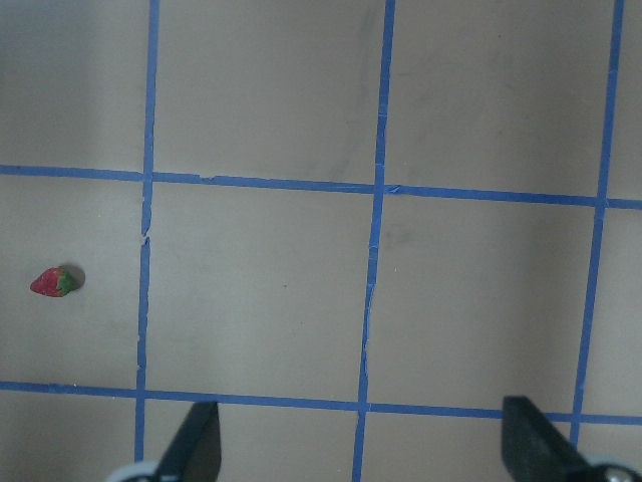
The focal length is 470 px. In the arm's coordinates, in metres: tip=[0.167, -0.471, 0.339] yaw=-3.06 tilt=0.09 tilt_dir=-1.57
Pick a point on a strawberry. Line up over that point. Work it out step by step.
Strawberry: pixel (54, 283)
Going straight down, the gripper lands at: (335, 291)
Error right in the picture: about -0.284 m
Error up in the picture: about 0.017 m
Picture right, in the arm's axes = (cos(yaw), sin(yaw)) = (cos(-3.06), sin(-3.06)) = (-0.997, -0.082)
Picture up, in the arm's axes = (-sin(yaw), cos(yaw)) = (0.082, -0.997)
Move = error right * picture right + error up * picture up = -0.284 * (-0.997, -0.082) + 0.017 * (0.082, -0.997) = (0.285, 0.006) m
New position = tip + move = (0.167, -0.471) + (0.285, 0.006) = (0.452, -0.465) m
Distance to move = sqrt(0.285^2 + 0.006^2) = 0.285 m
Lined up to begin with (within 0.02 m)? 0.285 >= 0.02, so no
